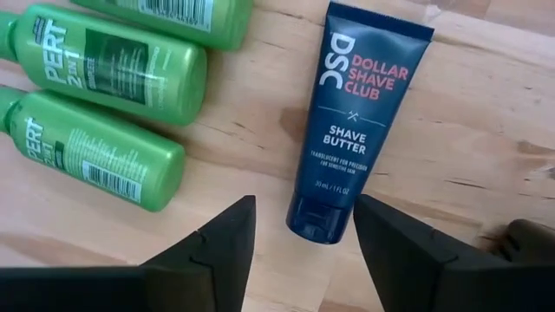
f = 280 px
the shave butter tube located at column 375, row 43 position wrt fingertips: Right by 2.7 centimetres, then up by 5.8 centimetres, then forward by 2.9 centimetres
sideways move to the green bottle located at column 127, row 68: Left by 7.6 centimetres
jaw tips to the green bottle located at column 127, row 68 forward along the approach axis: 2.7 centimetres
